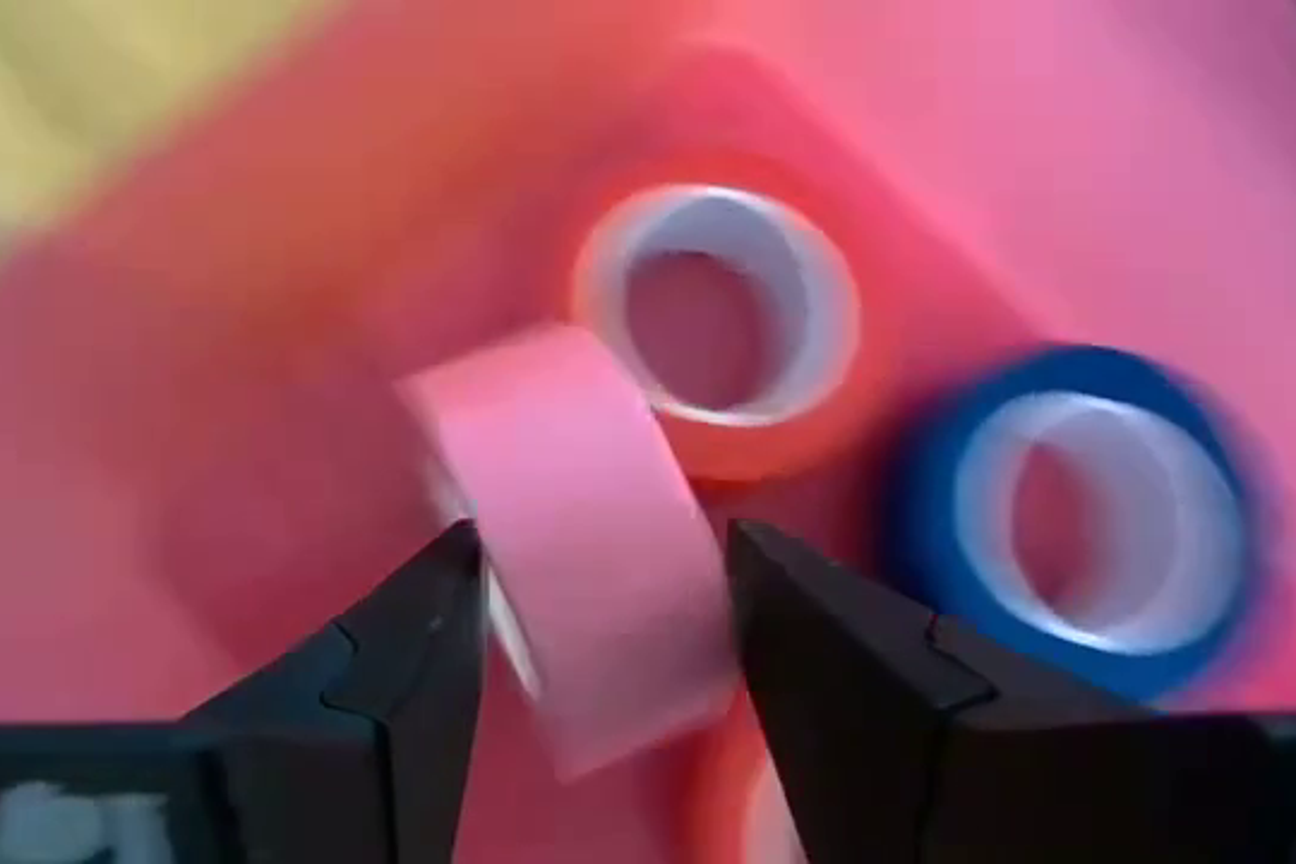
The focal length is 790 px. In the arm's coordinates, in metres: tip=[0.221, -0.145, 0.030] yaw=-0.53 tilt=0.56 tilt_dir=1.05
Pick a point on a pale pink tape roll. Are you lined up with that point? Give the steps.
Pale pink tape roll: at (579, 565)
Spot straight below the gripper: (626, 565)
Error right in the picture ~ -0.007 m
Error up in the picture ~ 0.000 m
Picture right, in the arm's axes = (cos(yaw), sin(yaw)) = (cos(-0.53), sin(-0.53)) = (0.863, -0.506)
Picture up, in the arm's axes = (-sin(yaw), cos(yaw)) = (0.506, 0.863)
Move = error right * picture right + error up * picture up = -0.007 * (0.863, -0.506) + 0.000 * (0.506, 0.863) = (-0.006, 0.004) m
New position = tip + move = (0.221, -0.145) + (-0.006, 0.004) = (0.215, -0.141) m
Length of the move = sqrt((-0.006)**2 + 0.004**2) = 0.007 m
Lined up (within 0.02 m)? 0.007 < 0.02, so yes
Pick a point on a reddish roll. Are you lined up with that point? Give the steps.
Reddish roll: at (721, 298)
Spot straight below the gripper: (626, 565)
Error right in the picture ~ 0.023 m
Error up in the picture ~ 0.055 m
Picture right, in the arm's axes = (cos(yaw), sin(yaw)) = (cos(-0.53), sin(-0.53)) = (0.863, -0.506)
Picture up, in the arm's axes = (-sin(yaw), cos(yaw)) = (0.506, 0.863)
Move = error right * picture right + error up * picture up = 0.023 * (0.863, -0.506) + 0.055 * (0.506, 0.863) = (0.048, 0.036) m
New position = tip + move = (0.221, -0.145) + (0.048, 0.036) = (0.269, -0.109) m
Length of the move = sqrt(0.048**2 + 0.036**2) = 0.060 m
Lined up (within 0.02 m)? 0.060 >= 0.02, so no
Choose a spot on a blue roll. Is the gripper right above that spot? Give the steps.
Blue roll: at (1083, 514)
Spot straight below the gripper: (626, 565)
Error right in the picture ~ 0.098 m
Error up in the picture ~ 0.012 m
Picture right, in the arm's axes = (cos(yaw), sin(yaw)) = (cos(-0.53), sin(-0.53)) = (0.863, -0.506)
Picture up, in the arm's axes = (-sin(yaw), cos(yaw)) = (0.506, 0.863)
Move = error right * picture right + error up * picture up = 0.098 * (0.863, -0.506) + 0.012 * (0.506, 0.863) = (0.091, -0.039) m
New position = tip + move = (0.221, -0.145) + (0.091, -0.039) = (0.312, -0.184) m
Length of the move = sqrt(0.091**2 + (-0.039)**2) = 0.099 m
Lined up (within 0.02 m)? 0.099 >= 0.02, so no
